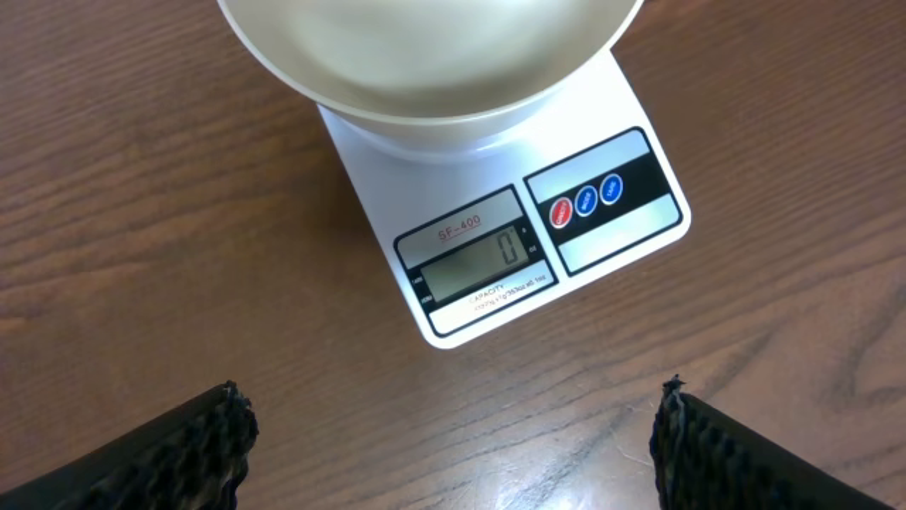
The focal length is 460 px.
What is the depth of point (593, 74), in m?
0.239
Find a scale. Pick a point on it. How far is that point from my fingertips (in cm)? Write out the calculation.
Where the fingertips would meet: pixel (452, 418), depth: about 9.5 cm
Scale: pixel (514, 217), depth: about 23.2 cm
Forward = object depth - fingertip depth = 23.2 - 9.5 = 13.7 cm
Right of the fingertips: about 3.0 cm
Down from the fingertips: about -5.3 cm
Distance = sqrt(forward^2 + right^2 + down^2) = sqrt(13.7^2 + 3.0^2 + (-5.3)^2) = 15.0 cm
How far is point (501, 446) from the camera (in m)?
0.236
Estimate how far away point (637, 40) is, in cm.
26.4
